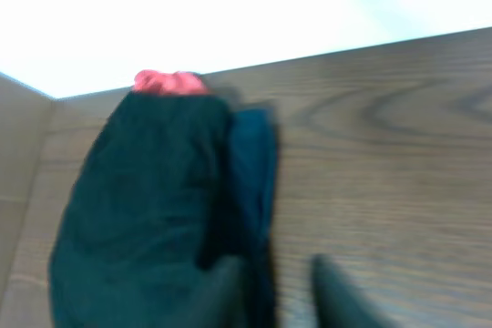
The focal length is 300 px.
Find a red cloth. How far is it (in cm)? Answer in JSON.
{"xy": [155, 82], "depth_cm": 47.3}
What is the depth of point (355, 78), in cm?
40.4
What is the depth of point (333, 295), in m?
0.068
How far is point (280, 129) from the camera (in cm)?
42.0
